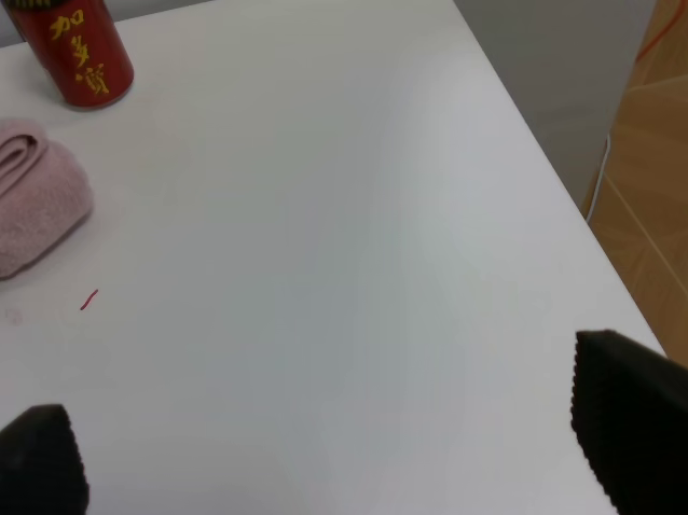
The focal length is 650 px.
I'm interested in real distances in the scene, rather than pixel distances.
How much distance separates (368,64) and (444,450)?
11.71 inches

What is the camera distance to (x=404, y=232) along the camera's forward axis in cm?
38.6

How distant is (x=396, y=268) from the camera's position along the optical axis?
37.0 cm

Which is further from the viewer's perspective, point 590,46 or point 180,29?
point 590,46

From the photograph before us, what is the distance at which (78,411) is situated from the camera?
13.09 inches

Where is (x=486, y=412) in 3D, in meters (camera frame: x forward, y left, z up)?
(0.316, -0.069, -0.075)

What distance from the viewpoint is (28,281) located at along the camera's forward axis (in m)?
0.384

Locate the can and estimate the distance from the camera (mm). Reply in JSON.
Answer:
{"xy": [76, 52], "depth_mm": 449}

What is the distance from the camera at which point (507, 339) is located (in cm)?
33.8

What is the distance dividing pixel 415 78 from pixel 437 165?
90 millimetres

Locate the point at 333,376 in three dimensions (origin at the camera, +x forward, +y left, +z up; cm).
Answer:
(33.3, 0.5, -6.1)

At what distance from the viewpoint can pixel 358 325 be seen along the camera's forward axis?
0.350 meters

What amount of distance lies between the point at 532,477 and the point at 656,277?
49.05 inches

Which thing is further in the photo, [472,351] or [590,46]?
[590,46]

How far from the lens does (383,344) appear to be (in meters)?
0.342

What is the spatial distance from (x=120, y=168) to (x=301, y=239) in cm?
14.2

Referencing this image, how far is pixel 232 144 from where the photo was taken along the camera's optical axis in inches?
17.46

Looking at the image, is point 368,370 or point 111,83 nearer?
point 368,370
